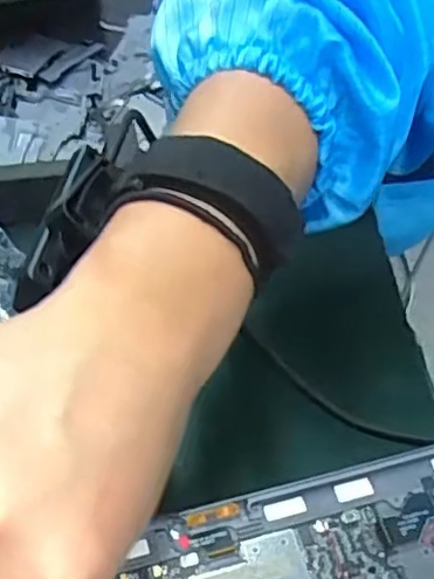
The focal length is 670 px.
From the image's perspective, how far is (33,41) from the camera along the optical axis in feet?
1.670

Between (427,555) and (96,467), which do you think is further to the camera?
(427,555)

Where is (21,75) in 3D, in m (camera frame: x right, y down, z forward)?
(-0.141, -0.151, 0.489)

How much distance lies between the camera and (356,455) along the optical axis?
14.54 inches

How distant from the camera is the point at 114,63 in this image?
1.653ft

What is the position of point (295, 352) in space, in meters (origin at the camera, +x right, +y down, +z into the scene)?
(0.045, 0.038, 0.398)

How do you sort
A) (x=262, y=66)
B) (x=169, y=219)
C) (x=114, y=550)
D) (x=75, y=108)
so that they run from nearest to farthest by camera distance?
(x=114, y=550) < (x=169, y=219) < (x=262, y=66) < (x=75, y=108)

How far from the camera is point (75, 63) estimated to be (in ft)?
1.599

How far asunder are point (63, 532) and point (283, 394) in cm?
24.8

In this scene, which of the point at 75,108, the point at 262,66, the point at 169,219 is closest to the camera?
the point at 169,219

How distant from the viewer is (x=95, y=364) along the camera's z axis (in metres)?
0.174

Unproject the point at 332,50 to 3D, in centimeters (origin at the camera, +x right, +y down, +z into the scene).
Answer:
(3.7, -7.8, 24.3)

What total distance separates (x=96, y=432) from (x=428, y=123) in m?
0.201

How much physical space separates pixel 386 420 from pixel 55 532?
26.7 cm

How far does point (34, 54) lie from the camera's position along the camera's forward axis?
0.502m

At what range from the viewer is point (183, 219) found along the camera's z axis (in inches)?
8.15

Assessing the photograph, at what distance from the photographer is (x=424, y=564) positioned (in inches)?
8.66

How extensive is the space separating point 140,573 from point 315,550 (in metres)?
0.058

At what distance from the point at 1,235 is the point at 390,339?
24.4cm

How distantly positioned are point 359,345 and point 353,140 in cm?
17.2

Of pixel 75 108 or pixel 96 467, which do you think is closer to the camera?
pixel 96 467

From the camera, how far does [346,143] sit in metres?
0.266
